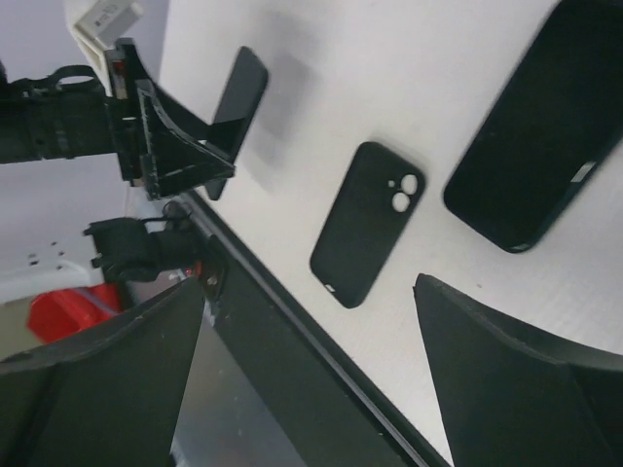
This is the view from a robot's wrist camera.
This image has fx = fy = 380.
Ignoring sideways offset, the phone @ (382, 190) is ahead of the fingertips along the approach axis by 167 millimeters.
The left-right offset of the phone @ (382, 190) with respect to the end effector is 63 millimeters to the right.
